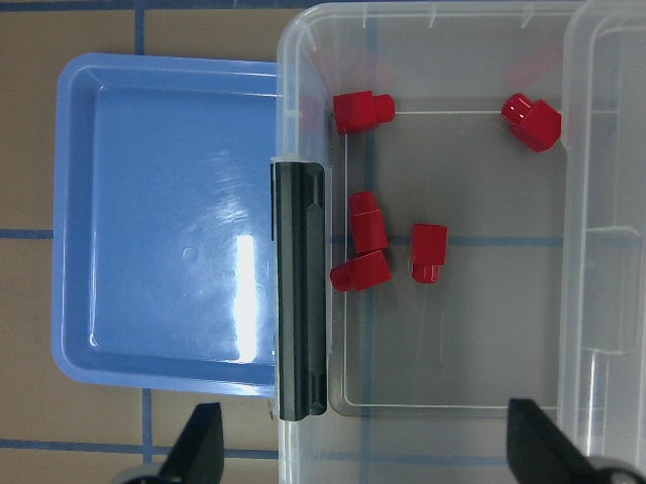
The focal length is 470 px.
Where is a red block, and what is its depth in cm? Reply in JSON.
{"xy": [429, 239], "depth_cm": 44.8}
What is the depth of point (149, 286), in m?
0.50
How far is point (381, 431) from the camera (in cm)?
49.9
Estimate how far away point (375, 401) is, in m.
0.50
